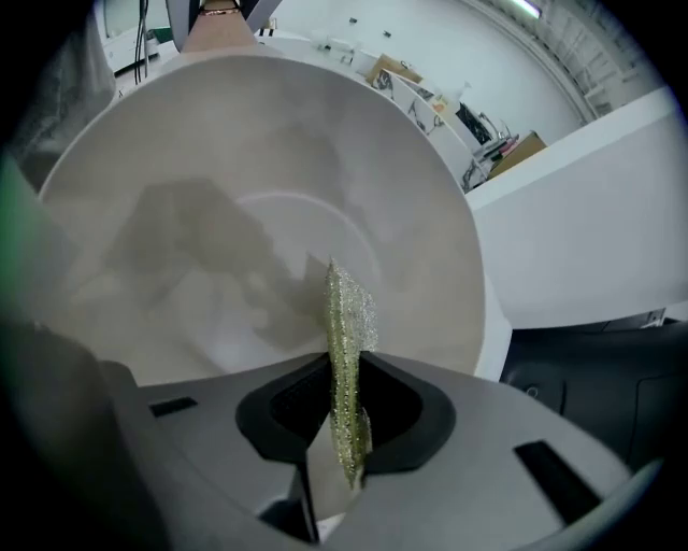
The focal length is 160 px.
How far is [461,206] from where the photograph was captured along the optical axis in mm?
122

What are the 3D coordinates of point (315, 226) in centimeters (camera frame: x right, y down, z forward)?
(-3.1, -4.5, 14.9)

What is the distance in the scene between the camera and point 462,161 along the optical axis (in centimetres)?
34.7

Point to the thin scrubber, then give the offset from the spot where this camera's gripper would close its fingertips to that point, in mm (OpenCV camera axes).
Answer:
[348,319], offset (7, -25, -6)

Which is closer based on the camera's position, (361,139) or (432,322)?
(361,139)

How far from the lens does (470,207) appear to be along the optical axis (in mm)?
121

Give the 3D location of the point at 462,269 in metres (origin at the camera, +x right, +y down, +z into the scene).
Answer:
(0.106, -0.004, 0.133)

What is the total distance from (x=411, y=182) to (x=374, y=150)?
41 mm

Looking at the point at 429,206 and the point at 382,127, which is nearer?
the point at 382,127

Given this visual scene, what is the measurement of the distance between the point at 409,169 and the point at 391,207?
1.44 inches

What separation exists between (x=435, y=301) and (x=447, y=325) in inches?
0.99

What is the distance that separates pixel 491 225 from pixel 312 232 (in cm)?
22.8

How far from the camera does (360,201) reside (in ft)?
0.477

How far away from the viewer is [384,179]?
0.130 m

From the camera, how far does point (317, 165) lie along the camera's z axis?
0.126 meters

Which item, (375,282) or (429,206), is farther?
(375,282)

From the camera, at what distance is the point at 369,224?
0.509 feet

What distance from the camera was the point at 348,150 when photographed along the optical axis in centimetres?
11.7
